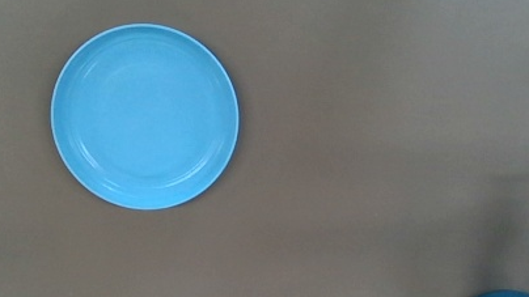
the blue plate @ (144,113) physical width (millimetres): 201
